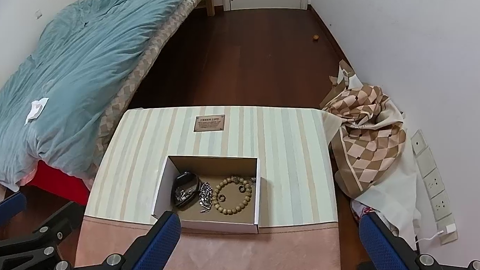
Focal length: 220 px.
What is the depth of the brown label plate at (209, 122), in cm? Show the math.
Real span ~ 7.5 cm
Edges: (194, 124), (224, 122)
Span in the image = sqrt((224 - 194)**2 + (124 - 122)**2) = 30 px
Distance from the camera = focal length * real span / span in the image = 220 * 7.5 / 30 = 55.0 cm
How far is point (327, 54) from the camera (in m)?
1.499
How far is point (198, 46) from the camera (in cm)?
155.9
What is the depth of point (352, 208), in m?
0.781
